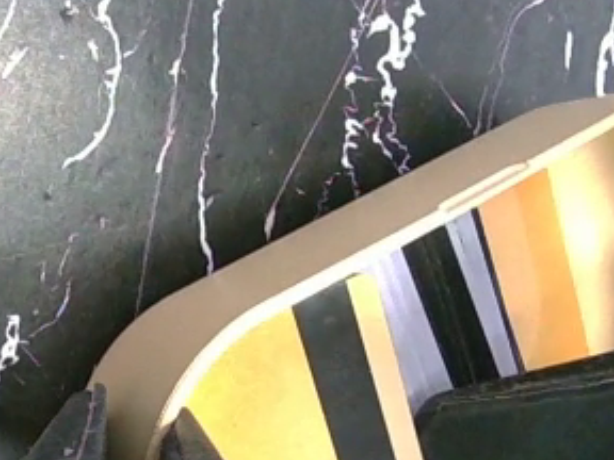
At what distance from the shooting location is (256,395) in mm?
175

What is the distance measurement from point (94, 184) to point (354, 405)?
0.078 metres

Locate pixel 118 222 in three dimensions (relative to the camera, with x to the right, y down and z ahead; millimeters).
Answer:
(-38, -2, 166)

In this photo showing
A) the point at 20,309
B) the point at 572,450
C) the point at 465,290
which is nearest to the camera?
the point at 20,309

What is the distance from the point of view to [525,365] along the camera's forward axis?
0.237m

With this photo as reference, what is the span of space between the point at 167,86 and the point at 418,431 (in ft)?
0.324

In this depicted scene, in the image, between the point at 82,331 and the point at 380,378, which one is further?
the point at 380,378

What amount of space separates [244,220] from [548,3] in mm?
116

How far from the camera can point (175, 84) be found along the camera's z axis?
171 mm

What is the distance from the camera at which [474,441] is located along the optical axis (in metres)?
0.186

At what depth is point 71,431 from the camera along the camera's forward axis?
0.395 ft

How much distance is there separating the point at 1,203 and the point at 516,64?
153 mm

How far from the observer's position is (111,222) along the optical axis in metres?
0.165

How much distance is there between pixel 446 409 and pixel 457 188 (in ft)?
0.163

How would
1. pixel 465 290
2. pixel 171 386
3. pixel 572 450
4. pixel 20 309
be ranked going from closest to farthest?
pixel 171 386
pixel 20 309
pixel 572 450
pixel 465 290

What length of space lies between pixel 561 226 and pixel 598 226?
11 millimetres

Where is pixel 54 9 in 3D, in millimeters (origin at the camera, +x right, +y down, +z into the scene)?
(-46, -40, 151)

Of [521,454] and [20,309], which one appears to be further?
[521,454]

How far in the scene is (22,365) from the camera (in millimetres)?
156

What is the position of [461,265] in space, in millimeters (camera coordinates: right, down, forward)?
(37, 9, 215)

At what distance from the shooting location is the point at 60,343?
16.1 centimetres

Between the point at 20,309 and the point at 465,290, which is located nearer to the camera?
the point at 20,309

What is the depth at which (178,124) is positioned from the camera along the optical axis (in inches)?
6.81
